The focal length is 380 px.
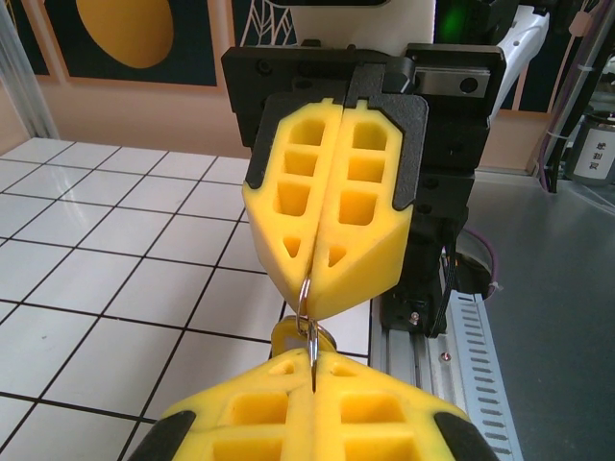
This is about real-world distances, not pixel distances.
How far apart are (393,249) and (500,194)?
0.614 meters

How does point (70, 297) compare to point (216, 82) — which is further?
point (216, 82)

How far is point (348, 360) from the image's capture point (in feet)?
0.274

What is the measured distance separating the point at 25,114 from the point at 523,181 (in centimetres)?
99.1

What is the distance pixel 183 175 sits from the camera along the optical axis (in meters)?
0.667

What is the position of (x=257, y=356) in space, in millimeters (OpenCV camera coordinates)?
(-50, 127, 388)

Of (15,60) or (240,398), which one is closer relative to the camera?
(240,398)

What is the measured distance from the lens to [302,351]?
0.088 meters

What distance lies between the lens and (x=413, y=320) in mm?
412

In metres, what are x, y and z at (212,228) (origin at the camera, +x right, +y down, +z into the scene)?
(-0.135, -0.007, 0.553)

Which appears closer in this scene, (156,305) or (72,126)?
(156,305)

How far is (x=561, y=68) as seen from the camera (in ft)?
1.980

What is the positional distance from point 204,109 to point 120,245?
0.349 meters

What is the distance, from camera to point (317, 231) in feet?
0.350

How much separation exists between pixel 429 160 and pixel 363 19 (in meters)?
0.059

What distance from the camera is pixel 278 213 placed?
0.109 m

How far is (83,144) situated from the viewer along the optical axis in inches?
29.63
